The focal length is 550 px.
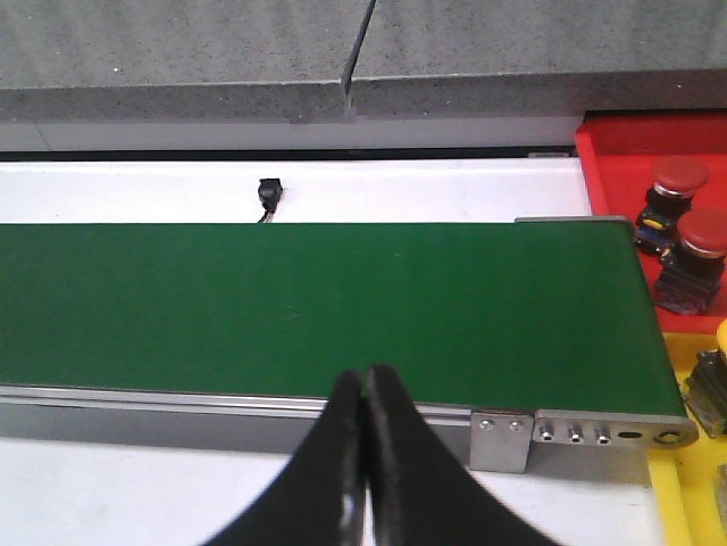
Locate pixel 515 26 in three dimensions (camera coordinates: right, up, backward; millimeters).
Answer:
(145, 230, -551)

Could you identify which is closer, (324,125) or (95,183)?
(324,125)

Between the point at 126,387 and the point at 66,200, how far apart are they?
34.0cm

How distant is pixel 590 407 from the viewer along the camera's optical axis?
0.963 ft

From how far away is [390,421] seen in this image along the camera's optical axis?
90 millimetres

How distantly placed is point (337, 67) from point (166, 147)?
223 millimetres

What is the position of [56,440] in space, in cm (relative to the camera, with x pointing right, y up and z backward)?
(-21.9, -12.6, -39.4)

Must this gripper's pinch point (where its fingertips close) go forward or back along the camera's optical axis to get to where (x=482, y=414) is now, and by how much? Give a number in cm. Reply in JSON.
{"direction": "forward", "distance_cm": 18.2}

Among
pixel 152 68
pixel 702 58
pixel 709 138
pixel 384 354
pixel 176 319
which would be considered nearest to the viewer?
pixel 384 354

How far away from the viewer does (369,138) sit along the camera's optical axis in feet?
1.883

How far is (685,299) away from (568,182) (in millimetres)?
171

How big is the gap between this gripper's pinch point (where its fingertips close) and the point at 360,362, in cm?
21.6

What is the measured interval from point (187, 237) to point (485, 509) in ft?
1.289

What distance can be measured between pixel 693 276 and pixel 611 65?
0.675ft

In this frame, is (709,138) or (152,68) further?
(152,68)

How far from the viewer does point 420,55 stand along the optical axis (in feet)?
1.745

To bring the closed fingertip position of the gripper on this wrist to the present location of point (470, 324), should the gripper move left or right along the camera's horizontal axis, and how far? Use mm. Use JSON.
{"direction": "right", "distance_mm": 62}

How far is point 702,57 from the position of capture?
0.472 meters

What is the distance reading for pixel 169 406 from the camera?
1.112 ft

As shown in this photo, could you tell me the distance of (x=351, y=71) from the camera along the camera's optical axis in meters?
0.534

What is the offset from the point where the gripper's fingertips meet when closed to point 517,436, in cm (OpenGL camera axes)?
(8.2, -6.5, -19.1)

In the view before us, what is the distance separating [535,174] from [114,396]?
1.342 feet

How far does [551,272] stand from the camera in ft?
1.186

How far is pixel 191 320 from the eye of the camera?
0.368 meters

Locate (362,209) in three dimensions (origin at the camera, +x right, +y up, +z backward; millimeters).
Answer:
(-5, 49, -532)

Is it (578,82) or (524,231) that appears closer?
(524,231)

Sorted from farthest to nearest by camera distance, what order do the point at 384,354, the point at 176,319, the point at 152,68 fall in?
the point at 152,68
the point at 176,319
the point at 384,354
